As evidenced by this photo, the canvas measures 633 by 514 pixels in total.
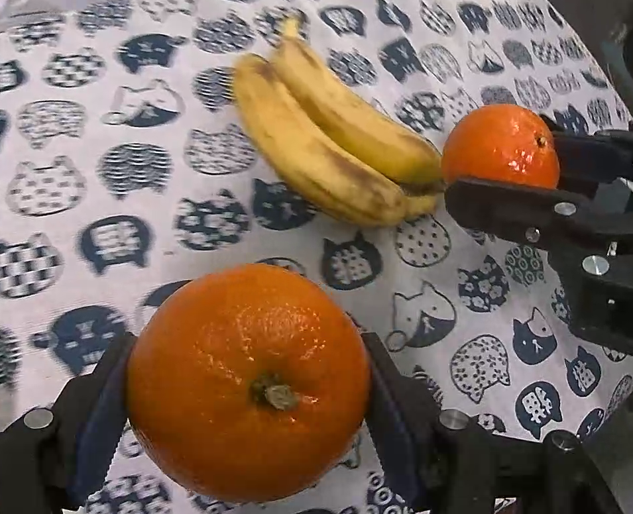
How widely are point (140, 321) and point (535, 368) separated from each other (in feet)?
0.772

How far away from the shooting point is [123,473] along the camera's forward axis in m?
0.154

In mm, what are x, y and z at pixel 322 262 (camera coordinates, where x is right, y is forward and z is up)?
(3, 230, -3)

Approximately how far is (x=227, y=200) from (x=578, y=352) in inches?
10.07

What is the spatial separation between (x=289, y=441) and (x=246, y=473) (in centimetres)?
1.2

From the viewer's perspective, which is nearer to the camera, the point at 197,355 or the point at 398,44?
the point at 197,355

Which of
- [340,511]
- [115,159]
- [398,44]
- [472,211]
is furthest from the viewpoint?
[398,44]

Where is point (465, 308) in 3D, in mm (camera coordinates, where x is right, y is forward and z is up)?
(93, 240, -32)

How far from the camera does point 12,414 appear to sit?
0.466 ft

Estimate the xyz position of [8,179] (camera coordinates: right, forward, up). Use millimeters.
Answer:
(-167, 173, 42)

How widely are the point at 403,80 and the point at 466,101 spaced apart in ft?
0.199

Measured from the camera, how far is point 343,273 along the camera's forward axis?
0.232 meters

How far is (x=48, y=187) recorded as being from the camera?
0.183 meters

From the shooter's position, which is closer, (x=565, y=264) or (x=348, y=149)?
(x=565, y=264)

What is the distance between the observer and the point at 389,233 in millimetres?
248

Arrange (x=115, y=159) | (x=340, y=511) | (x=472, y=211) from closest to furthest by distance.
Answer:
(x=472, y=211) < (x=340, y=511) < (x=115, y=159)

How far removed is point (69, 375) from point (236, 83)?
0.611 feet

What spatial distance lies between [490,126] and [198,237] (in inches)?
6.02

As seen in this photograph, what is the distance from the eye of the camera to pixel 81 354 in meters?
0.166

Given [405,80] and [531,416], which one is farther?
[405,80]

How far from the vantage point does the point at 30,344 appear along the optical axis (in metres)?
0.156

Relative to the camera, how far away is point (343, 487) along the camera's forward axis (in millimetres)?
182

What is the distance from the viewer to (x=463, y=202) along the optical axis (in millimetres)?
134
